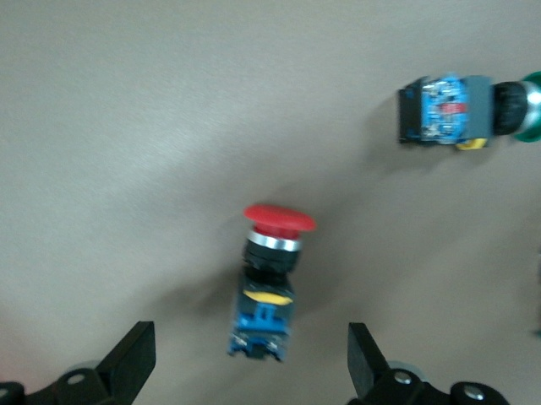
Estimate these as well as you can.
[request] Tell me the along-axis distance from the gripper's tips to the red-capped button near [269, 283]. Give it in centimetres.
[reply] 0.6 centimetres
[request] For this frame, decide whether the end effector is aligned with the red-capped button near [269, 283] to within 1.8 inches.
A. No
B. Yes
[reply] B
